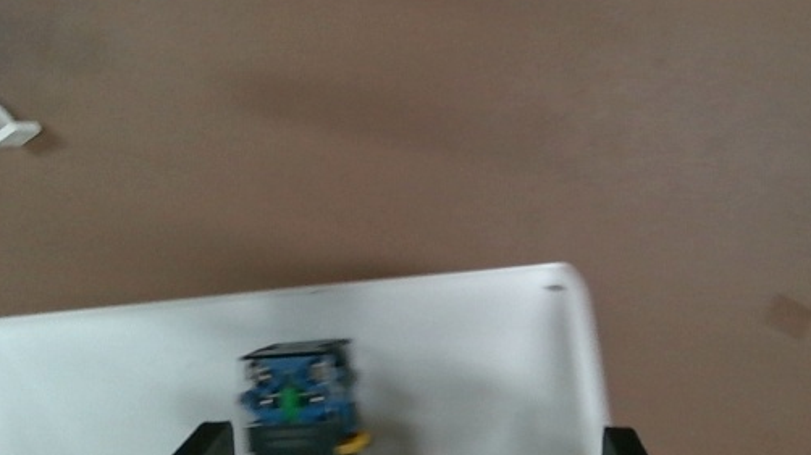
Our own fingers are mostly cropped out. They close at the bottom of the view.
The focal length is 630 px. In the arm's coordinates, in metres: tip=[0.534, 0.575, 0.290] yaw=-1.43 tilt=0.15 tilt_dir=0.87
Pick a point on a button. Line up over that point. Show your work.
Button: at (301, 442)
Where the gripper would land: (461, 352)
Offset right in the picture ≈ -0.054 m
Offset up in the picture ≈ -0.024 m
Picture right, in the arm's axes = (cos(yaw), sin(yaw)) = (cos(-1.43), sin(-1.43)) = (0.140, -0.990)
Picture up, in the arm's axes = (-sin(yaw), cos(yaw)) = (0.990, 0.140)
Move = offset right × picture right + offset up × picture up = -0.054 × (0.140, -0.990) + (-0.024) × (0.990, 0.140) = (-0.031, 0.050) m
Goal = tip + move = (0.534, 0.575) + (-0.031, 0.050) = (0.503, 0.625) m
Length of the move = √((-0.031)² + 0.050²) = 0.059 m
Lined up before moving (within 0.02 m)? 0.059 ≥ 0.02, so no
